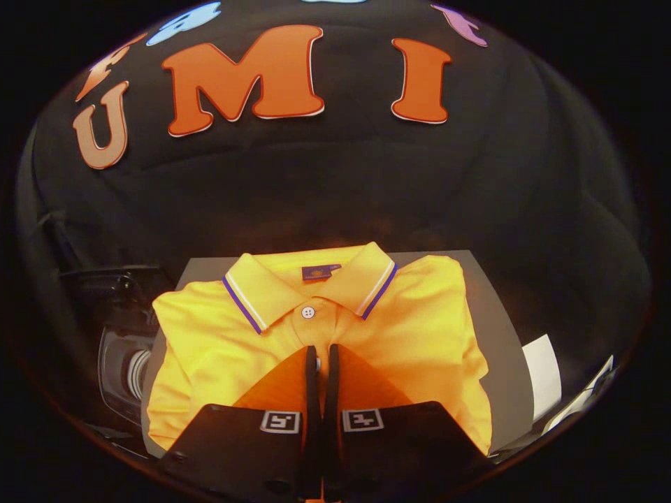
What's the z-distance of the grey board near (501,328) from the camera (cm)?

19.0 cm

